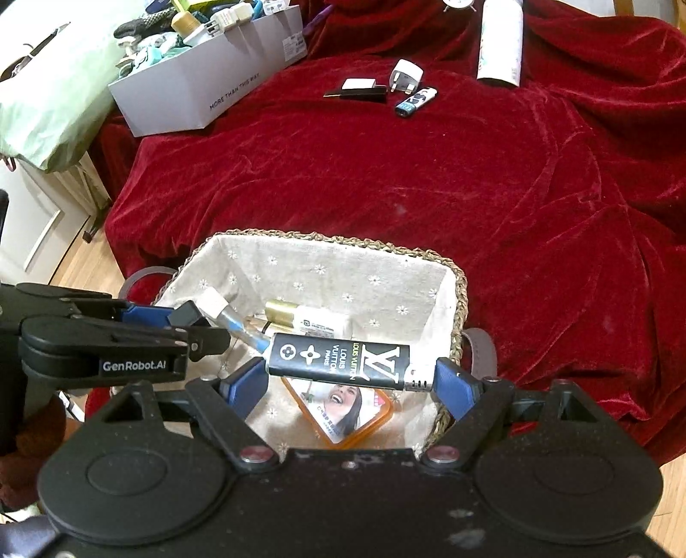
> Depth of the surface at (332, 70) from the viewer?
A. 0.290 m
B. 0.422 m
B.
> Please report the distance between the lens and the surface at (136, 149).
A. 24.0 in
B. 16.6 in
B.
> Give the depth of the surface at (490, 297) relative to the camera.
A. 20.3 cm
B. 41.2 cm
A.
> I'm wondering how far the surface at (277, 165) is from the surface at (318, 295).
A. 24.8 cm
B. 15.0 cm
B.
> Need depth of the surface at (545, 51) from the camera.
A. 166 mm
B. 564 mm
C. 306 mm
C.
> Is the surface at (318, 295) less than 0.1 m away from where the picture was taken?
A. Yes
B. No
B.
